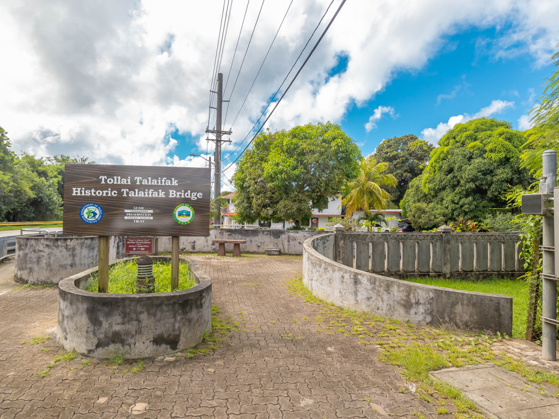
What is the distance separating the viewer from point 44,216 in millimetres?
35452

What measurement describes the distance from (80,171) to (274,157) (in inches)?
466

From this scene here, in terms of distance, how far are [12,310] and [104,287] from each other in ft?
7.95

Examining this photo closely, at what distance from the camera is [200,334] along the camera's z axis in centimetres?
410

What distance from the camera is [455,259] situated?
9450 mm

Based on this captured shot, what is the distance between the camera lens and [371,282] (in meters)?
5.29

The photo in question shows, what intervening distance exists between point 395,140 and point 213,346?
44921 millimetres

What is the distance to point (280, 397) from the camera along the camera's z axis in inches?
115

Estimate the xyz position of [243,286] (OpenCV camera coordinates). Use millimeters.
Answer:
(-901, 1891, 7645)

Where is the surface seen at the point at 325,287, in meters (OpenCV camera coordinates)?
(0.91, 1.56, 6.27)

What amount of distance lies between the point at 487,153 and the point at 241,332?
2321 centimetres

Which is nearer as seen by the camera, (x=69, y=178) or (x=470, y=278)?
(x=69, y=178)

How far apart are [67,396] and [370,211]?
31795 millimetres

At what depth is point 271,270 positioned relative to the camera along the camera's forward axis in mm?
9920

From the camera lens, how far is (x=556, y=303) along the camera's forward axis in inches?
152

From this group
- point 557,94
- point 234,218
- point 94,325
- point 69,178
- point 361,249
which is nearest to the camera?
point 94,325

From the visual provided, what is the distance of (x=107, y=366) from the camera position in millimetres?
3393

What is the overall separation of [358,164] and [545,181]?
13.9 m

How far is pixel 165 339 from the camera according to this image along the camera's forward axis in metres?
3.73

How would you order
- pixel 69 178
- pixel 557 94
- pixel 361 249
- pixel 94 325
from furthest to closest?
pixel 361 249
pixel 557 94
pixel 69 178
pixel 94 325

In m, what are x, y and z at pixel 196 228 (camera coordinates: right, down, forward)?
(-1.22, 0.28, 4.57)

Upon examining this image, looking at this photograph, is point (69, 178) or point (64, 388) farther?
point (69, 178)
